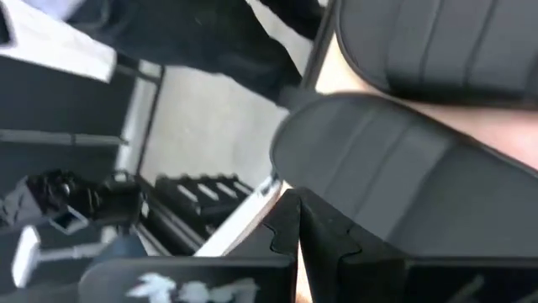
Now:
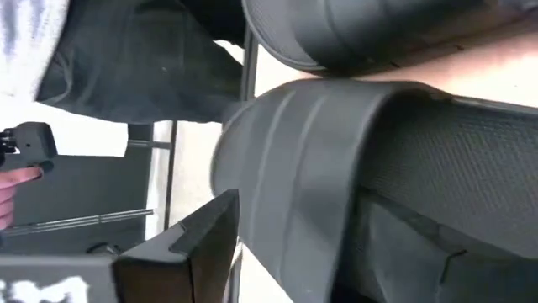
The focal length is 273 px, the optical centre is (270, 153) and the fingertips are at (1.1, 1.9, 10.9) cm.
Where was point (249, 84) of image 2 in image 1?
[313, 76]
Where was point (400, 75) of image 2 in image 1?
[443, 110]
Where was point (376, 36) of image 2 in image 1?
[444, 90]
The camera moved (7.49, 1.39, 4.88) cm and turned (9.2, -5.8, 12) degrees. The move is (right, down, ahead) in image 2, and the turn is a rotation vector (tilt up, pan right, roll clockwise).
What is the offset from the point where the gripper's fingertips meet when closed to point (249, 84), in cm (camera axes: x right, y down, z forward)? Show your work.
Same point in image 1: (313, 76)
Lens distortion: small
With the camera's turn undone = (313, 76) rotated by (-9.2, 5.8, -12) degrees = (327, 111)
Shift in x = 327 - 249 = 78 px
Pixels from centre = 327 - 270 = 57 px
Depth = (focal length × move right - pixels from centre × move ahead) / shift = (273 × 7.49 - 57 × 4.88) / 78 = (2044.77 - 278.16) / 78 = 1766.61 / 78 = 22.6 cm
Right of the camera = (x - centre x) × depth / focal length = (249 - 270) × 22.6 / 273 = -1.7 cm
Down from the camera = (y - centre y) × depth / focal length = (84 - 153) × 22.6 / 273 = -5.7 cm
From the fingertips = (right, down, depth) - fingertips = (-1.7, -5.7, 22.6) - (1.1, 1.9, 10.9) = (-2.8, -7.6, 11.7) cm
Would closing now pinch that exact spot? no
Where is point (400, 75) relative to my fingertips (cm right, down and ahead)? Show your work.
Same point in image 1: (443, 110)
Lens distortion: small
With the camera's turn undone = (443, 110) rotated by (-9.2, 5.8, -12) degrees = (470, 113)
Shift in x = 470 - 400 = 70 px
Pixels from centre = 470 - 270 = 200 px
Depth = (focal length × move right - pixels from centre × move ahead) / shift = (273 × 7.49 - 200 × 4.88) / 70 = (2044.77 - 976) / 70 = 1068.77 / 70 = 15.3 cm
Right of the camera = (x - centre x) × depth / focal length = (400 - 270) × 15.3 / 273 = 7.3 cm
Down from the camera = (y - centre y) × depth / focal length = (75 - 153) × 15.3 / 273 = -4.4 cm
From the fingertips = (right, down, depth) - fingertips = (7.3, -4.4, 15.3) - (1.1, 1.9, 10.9) = (6.2, -6.3, 4.4) cm
Would closing now pinch that exact spot? no
